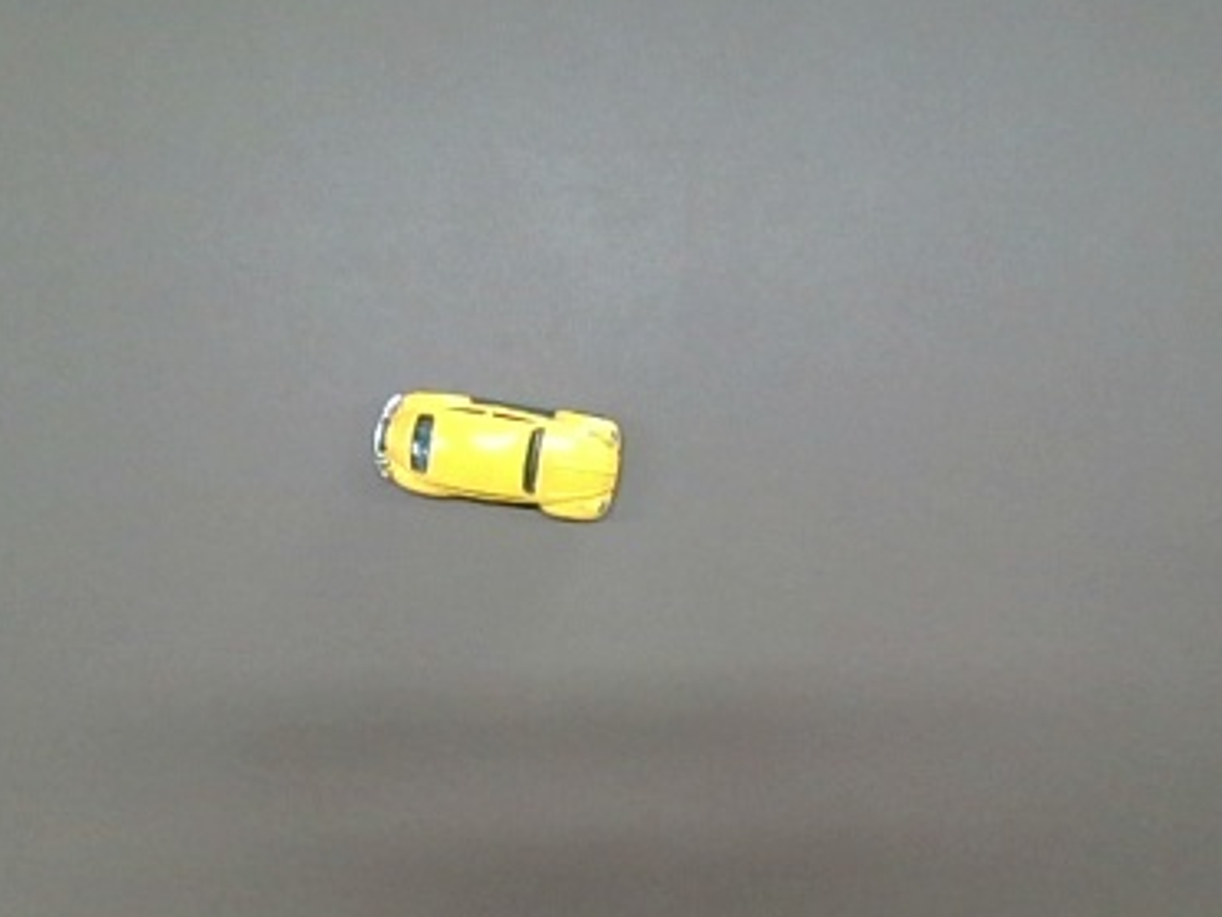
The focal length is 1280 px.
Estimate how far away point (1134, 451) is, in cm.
59.4
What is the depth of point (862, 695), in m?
0.605
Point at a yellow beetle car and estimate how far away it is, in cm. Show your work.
Location: (451, 448)
Opposite edges: (375, 431), (618, 473)
Apparent size = sqrt((618 - 375)**2 + (473 - 431)**2) = 247 px
Actual size ~ 11.1 cm
Depth = focal length * actual size / apparent size = 1280 * 11.1 / 247 = 57.5 cm
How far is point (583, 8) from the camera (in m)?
0.572
